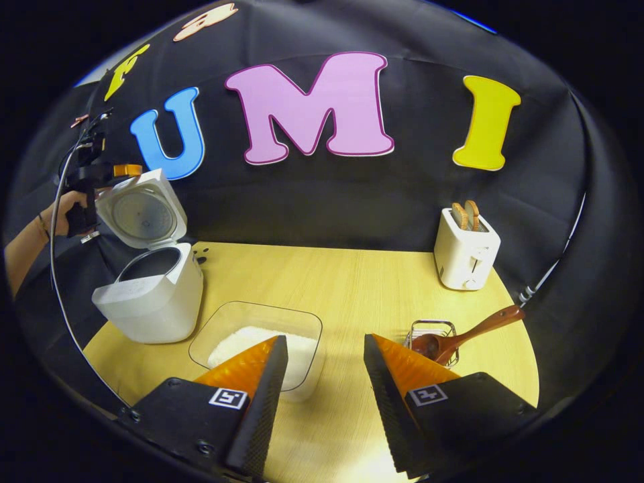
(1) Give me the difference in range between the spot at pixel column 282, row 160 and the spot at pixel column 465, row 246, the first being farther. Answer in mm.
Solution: 91 mm.
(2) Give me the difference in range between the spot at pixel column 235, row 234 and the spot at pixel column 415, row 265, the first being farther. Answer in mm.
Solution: 142 mm.
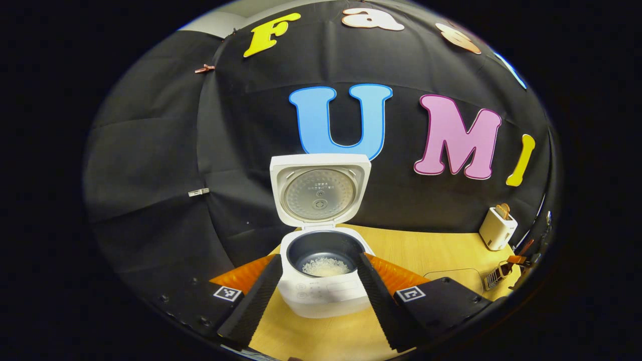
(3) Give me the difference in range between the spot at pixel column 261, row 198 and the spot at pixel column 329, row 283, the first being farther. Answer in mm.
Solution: 514 mm.
